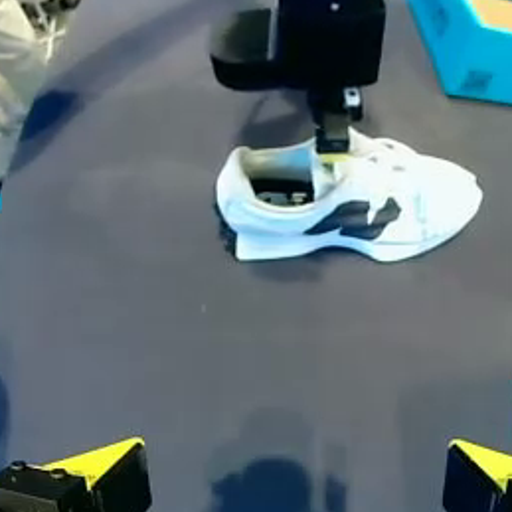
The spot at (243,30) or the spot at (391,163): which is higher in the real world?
the spot at (243,30)
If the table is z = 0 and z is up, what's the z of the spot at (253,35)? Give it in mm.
about 238 millimetres
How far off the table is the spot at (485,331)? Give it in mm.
about 0 millimetres
